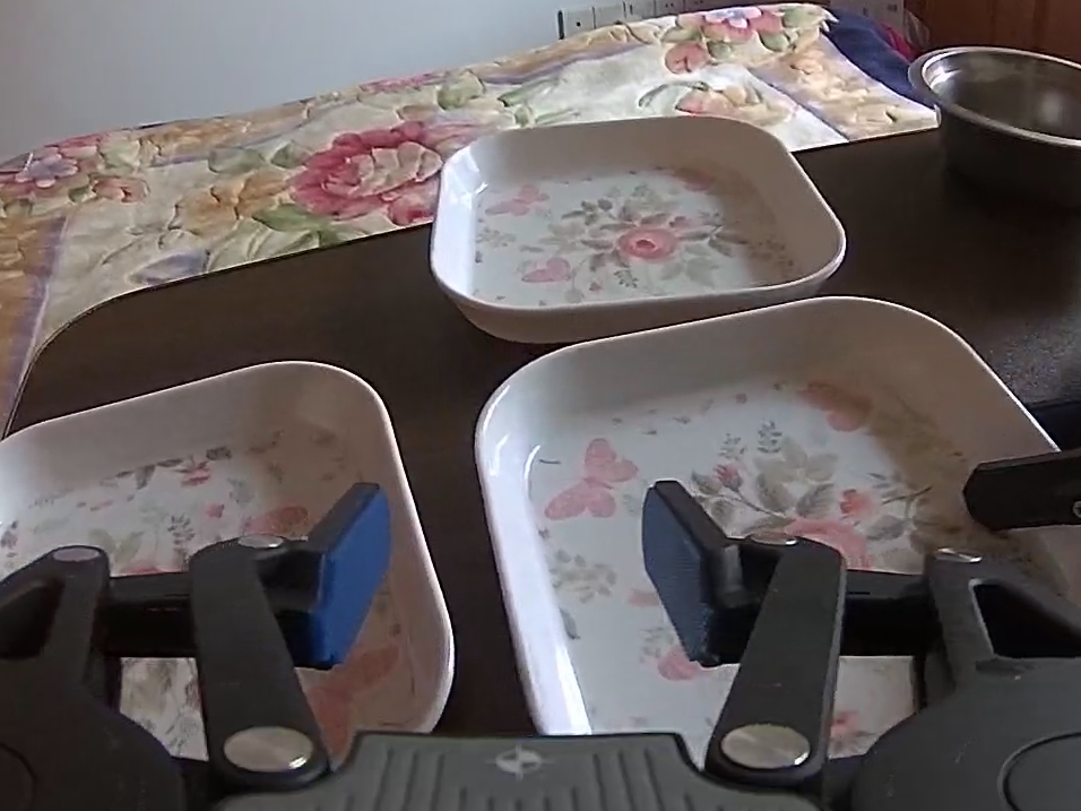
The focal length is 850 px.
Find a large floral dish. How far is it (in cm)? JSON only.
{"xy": [838, 423], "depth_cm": 24.2}
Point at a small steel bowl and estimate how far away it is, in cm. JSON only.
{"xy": [1008, 132], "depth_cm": 30.7}
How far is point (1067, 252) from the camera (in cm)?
30.1
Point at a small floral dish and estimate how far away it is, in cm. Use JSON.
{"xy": [593, 230], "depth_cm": 34.6}
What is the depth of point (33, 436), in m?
0.242
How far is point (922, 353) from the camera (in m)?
0.244
